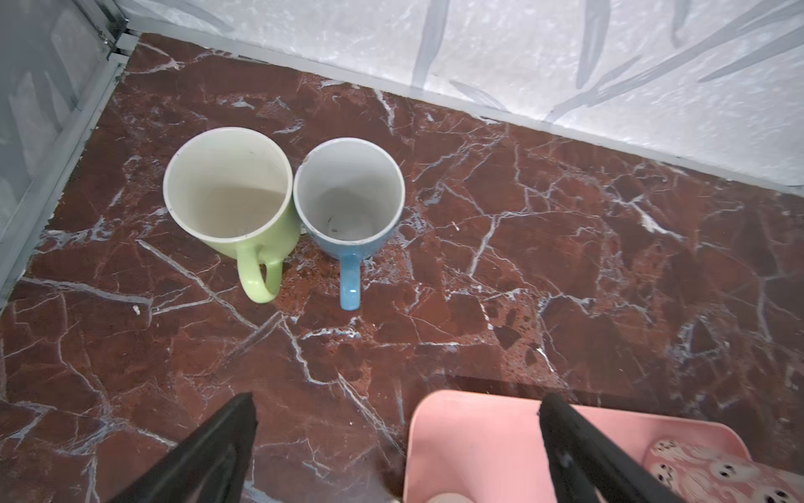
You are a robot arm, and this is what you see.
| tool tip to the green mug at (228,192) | 24 centimeters. |
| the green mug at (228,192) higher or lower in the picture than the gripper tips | Higher. |
